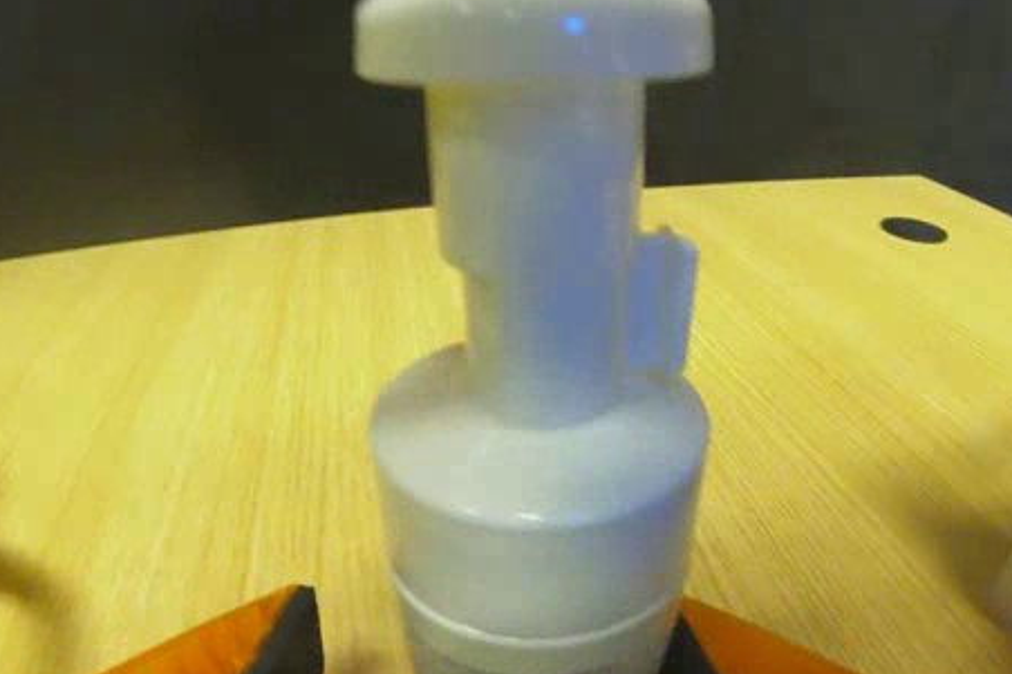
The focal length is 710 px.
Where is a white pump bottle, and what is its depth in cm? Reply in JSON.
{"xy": [536, 484], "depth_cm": 8.0}
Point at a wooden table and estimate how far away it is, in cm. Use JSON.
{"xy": [173, 395], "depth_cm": 32.8}
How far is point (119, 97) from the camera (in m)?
0.453
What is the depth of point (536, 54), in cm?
6.2
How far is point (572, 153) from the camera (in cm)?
6.9
